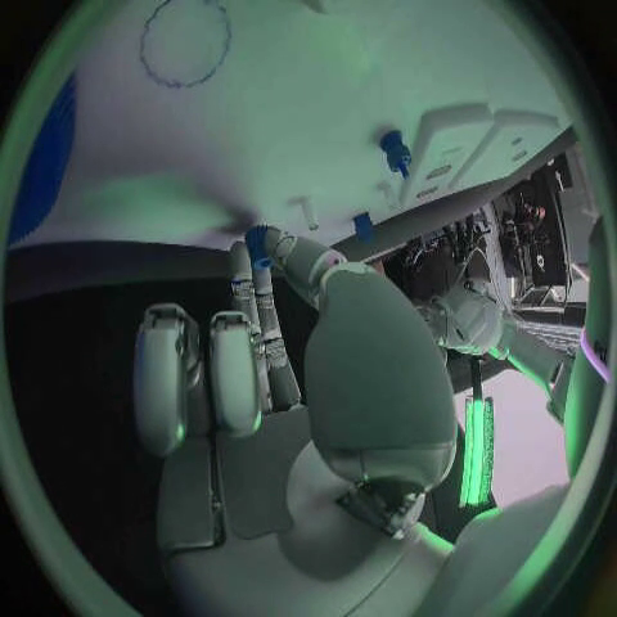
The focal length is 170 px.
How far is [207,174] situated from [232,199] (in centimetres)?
2.5

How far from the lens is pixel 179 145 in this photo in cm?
4.4

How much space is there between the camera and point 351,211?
0.546ft

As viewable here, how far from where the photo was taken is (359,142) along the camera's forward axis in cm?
7.7

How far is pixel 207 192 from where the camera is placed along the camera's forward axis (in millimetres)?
74

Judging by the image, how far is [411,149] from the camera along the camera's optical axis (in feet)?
0.280

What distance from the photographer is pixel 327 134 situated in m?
0.068

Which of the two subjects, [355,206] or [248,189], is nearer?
[248,189]

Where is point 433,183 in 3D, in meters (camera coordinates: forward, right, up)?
(0.126, 0.130, 0.099)

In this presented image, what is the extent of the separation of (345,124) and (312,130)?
0.054 ft

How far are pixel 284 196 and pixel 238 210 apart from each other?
0.032 m

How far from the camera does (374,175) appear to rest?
0.368 ft

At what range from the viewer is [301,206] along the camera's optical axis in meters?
0.126

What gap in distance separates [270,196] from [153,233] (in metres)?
0.075

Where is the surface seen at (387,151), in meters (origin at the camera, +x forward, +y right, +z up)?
(0.079, 0.049, 0.074)

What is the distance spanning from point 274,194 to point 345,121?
5.6 cm

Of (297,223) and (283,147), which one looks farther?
(297,223)

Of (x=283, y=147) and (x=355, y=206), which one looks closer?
(x=283, y=147)

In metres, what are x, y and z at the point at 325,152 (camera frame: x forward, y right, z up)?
(0.080, 0.012, 0.068)

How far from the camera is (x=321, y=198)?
0.126 metres

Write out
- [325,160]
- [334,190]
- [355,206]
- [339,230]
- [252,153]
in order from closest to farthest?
[252,153] → [325,160] → [334,190] → [355,206] → [339,230]

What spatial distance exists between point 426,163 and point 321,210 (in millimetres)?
93

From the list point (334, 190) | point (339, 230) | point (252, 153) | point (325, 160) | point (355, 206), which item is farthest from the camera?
point (339, 230)
